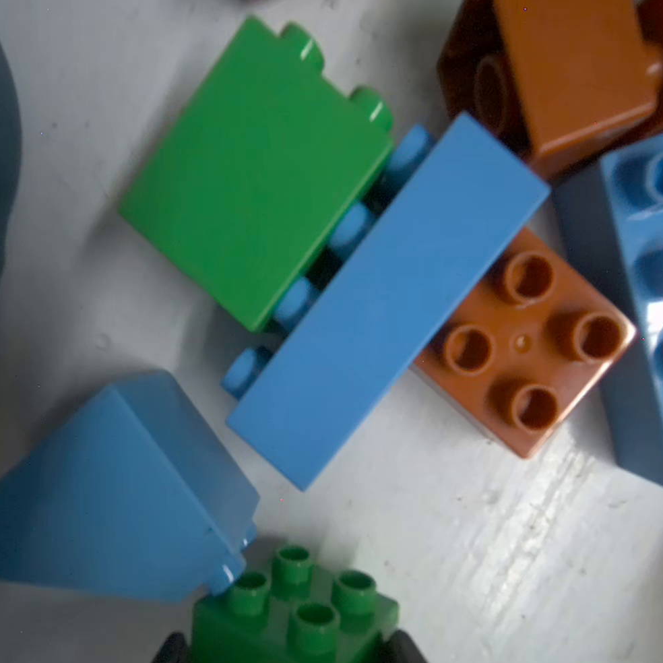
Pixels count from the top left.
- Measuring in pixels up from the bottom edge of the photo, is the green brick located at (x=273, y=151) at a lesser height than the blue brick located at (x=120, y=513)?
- no
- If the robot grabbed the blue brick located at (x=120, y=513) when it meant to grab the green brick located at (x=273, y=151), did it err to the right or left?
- left
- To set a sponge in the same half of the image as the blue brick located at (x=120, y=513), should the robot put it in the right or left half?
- left
